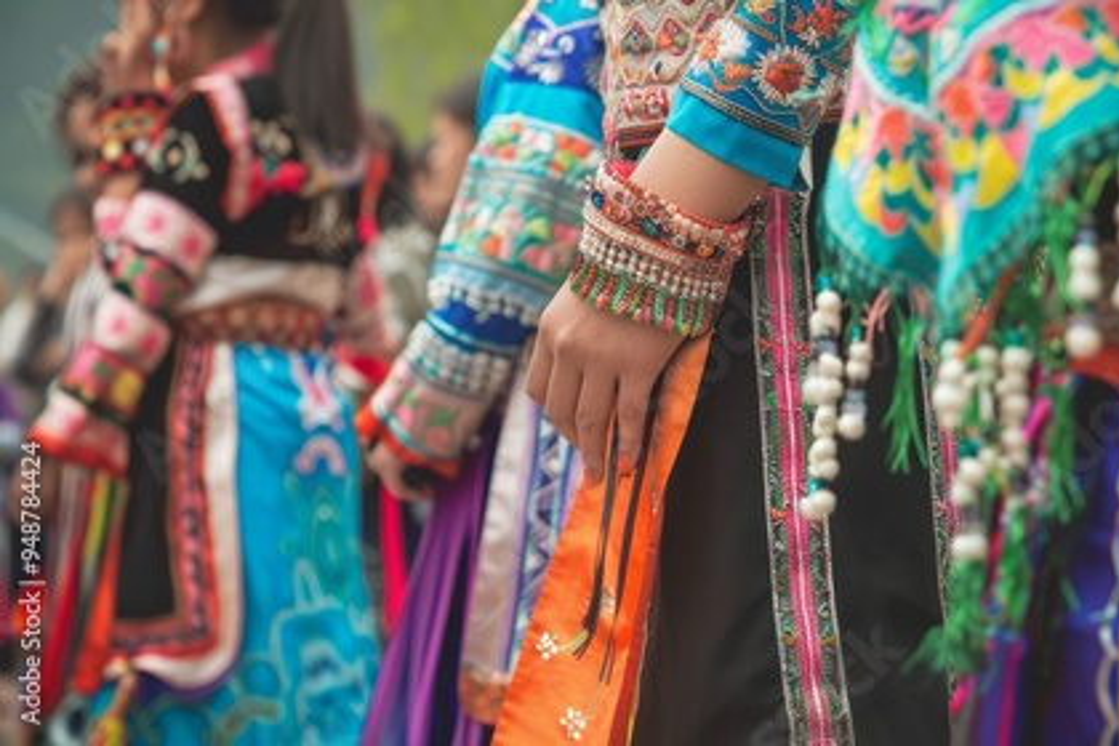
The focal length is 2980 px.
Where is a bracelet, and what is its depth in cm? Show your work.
Pixel: (654, 257)
Opposite edges: (584, 214), (723, 297)
Size in pixels = sqrt((723 - 584)^2 + (297 - 214)^2) = 162 px
Physical size ≈ 10.6 cm
Depth = focal length * physical size / size in pixels = 2980 * 10.6 / 162 = 195.0 cm
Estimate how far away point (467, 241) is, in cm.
243.8
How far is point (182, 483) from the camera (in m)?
3.193
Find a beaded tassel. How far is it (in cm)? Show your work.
Pixel: (824, 406)
Opposite edges: (819, 518), (827, 289)
Size in pixels = sqrt((827 - 819)^2 + (518 - 289)^2) = 229 px
Physical size ≈ 14.0 cm
Depth = focal length * physical size / size in pixels = 2980 * 14.0 / 229 = 182.2 cm
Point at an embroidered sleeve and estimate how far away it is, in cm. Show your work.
Pixel: (139, 289)
Opposite edges: (75, 459), (209, 105)
Size in pixels = sqrt((209 - 75)^2 + (459 - 105)^2) = 379 px
Physical size ≈ 40.0 cm
Depth = focal length * physical size / size in pixels = 2980 * 40.0 / 379 = 314.5 cm
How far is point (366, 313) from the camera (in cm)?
345.4
